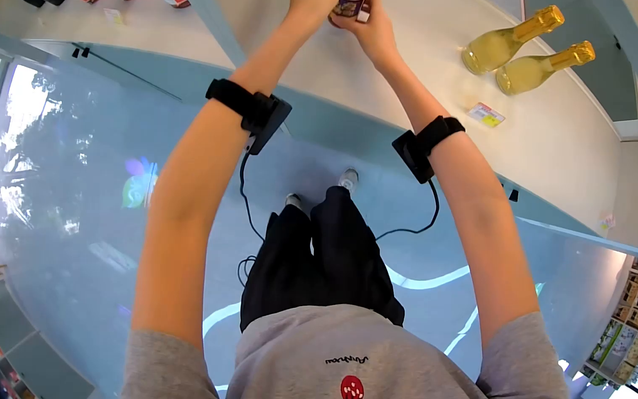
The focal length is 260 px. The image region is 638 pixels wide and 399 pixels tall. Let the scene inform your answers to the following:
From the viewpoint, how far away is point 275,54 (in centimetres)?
20.4

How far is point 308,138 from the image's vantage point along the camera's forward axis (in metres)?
1.28

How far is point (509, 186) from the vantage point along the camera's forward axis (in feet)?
1.67

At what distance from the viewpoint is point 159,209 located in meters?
0.19

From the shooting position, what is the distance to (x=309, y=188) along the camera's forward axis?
1.34 m

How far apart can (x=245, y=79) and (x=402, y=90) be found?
0.620 feet

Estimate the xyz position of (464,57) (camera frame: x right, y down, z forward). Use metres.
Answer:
(0.272, -0.266, 0.380)

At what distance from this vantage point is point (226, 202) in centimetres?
140.4

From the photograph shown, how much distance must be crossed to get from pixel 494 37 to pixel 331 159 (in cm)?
105.2

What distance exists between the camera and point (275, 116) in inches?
10.70

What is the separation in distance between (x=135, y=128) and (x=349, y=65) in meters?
0.81

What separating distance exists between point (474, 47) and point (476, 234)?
35.5cm

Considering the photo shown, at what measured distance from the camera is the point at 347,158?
52.32 inches

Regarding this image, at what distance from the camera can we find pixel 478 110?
378 millimetres

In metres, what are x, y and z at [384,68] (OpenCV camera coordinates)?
(0.080, -0.164, 0.289)

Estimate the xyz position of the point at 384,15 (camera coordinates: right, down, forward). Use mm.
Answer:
(85, -245, 276)
